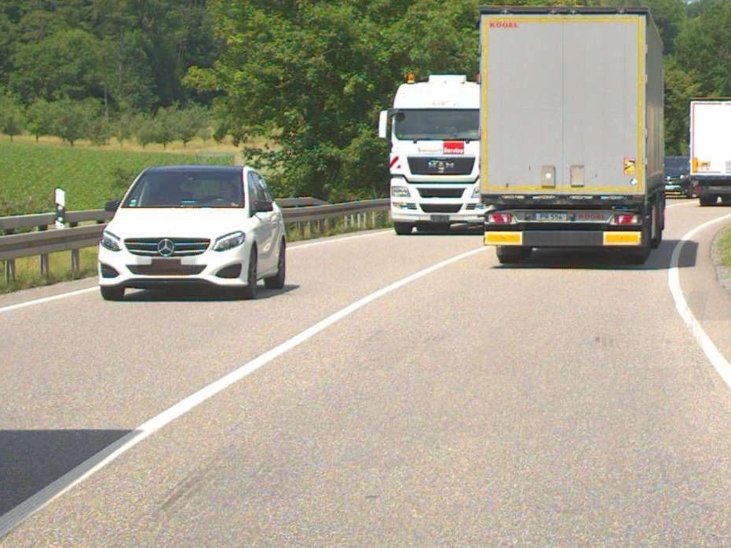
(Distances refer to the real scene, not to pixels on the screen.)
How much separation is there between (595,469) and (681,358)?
8.54 metres

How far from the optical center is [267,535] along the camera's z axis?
37.8 ft

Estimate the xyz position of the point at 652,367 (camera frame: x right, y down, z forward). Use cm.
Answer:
(224, 73, 2088)

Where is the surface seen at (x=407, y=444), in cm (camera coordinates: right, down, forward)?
(24, 94, 1501)

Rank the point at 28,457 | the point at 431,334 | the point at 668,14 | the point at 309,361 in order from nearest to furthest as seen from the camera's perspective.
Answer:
the point at 28,457 < the point at 309,361 < the point at 431,334 < the point at 668,14

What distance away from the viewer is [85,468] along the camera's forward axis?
13.8 m

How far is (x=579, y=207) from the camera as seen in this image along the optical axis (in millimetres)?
43393

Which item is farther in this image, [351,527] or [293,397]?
[293,397]

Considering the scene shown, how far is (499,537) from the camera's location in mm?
11375

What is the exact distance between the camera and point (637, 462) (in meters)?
14.2

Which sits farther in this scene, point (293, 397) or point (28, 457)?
point (293, 397)

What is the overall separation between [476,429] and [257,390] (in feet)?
10.2

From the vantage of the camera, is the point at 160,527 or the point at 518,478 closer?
the point at 160,527

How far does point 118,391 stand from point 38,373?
5.93ft

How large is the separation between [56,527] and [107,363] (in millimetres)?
9300

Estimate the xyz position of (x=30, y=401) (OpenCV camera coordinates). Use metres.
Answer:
(-2.17, 0.82, 17.59)

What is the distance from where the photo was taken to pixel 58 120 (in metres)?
40.2

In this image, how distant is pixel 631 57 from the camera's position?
1561 inches

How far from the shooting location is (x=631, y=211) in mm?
39838

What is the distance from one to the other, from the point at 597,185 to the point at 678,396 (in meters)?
21.5

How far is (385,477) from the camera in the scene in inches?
531

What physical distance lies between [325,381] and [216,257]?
12196mm

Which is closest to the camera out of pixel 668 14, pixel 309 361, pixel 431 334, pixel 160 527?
pixel 160 527
